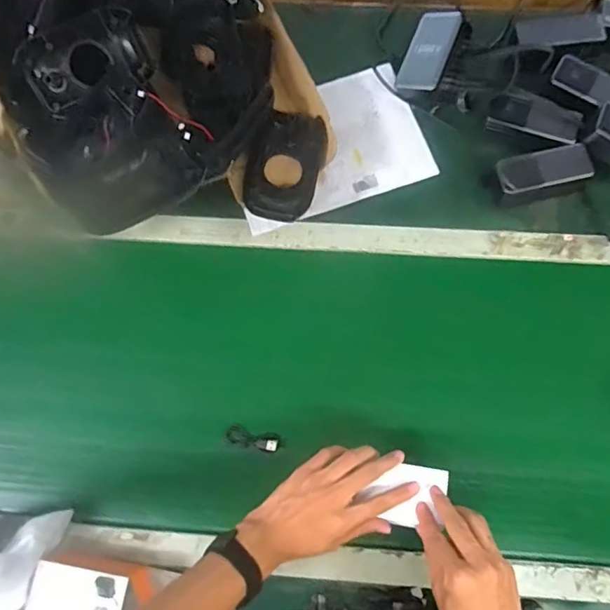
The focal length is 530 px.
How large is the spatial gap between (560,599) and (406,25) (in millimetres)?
866

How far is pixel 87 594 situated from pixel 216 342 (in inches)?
14.24

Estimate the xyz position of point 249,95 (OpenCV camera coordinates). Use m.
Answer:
(-0.071, -0.272, 0.706)

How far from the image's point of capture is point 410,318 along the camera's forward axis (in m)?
0.83

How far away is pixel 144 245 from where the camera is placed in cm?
77.8

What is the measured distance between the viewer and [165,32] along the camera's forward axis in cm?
72.3

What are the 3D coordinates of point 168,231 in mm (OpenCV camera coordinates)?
(-196, -106, 783)

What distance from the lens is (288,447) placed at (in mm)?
824

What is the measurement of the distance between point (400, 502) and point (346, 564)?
159 millimetres

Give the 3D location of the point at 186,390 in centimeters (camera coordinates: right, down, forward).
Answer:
(-17.8, 13.0, 81.1)

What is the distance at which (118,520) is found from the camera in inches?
27.78

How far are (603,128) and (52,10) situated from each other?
73.8 cm

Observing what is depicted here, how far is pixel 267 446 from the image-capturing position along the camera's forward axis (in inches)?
27.30

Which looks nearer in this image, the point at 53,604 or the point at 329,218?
the point at 53,604

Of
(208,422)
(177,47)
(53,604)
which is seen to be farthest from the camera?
(208,422)

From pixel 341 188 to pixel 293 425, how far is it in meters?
0.37

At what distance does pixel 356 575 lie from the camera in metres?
0.63

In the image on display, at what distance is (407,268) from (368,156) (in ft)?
0.59

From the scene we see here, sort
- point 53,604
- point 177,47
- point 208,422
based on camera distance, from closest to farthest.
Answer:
point 53,604, point 177,47, point 208,422

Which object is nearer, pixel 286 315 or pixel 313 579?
pixel 313 579

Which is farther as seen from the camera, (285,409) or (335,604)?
(285,409)

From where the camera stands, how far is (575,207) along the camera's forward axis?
75.9 centimetres

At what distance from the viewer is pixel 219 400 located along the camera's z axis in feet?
2.68
